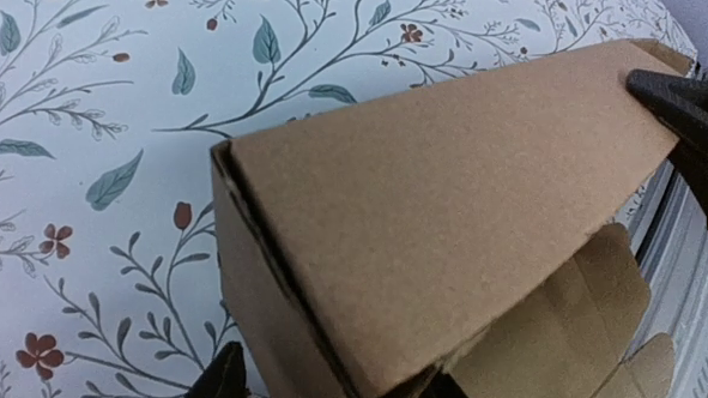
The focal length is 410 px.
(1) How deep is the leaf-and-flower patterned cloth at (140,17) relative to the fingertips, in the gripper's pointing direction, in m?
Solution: 0.14 meters
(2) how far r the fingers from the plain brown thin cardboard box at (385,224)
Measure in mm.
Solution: 51 millimeters
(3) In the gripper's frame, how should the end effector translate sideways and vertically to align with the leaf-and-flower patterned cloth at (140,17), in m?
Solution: left: 0.10 meters, up: 0.07 meters
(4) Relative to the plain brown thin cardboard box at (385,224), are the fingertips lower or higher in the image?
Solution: lower
